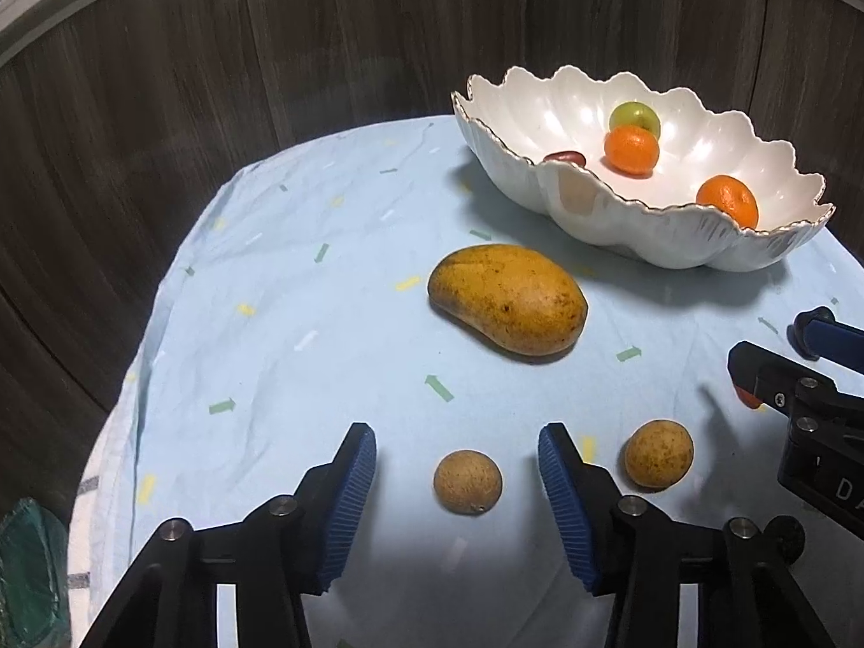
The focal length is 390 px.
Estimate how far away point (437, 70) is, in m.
0.469
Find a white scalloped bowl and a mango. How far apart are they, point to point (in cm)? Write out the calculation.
White scalloped bowl: pixel (683, 242), depth ≈ 15.3 cm
Mango: pixel (507, 306), depth ≈ 15.5 cm
Difference in the image plane ≈ 8.8 cm
Depth difference = 15.5 − 15.3 = 0.2 cm
Total distance = √(difference in the image plane² + depth difference²) = √(8.8² + 0.2²) = 8.8 cm
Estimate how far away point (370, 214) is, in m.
0.252
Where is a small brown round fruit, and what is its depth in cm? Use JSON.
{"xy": [467, 482], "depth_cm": 11.8}
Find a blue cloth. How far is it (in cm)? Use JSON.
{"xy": [309, 306], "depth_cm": 19.5}
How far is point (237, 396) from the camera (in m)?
0.158
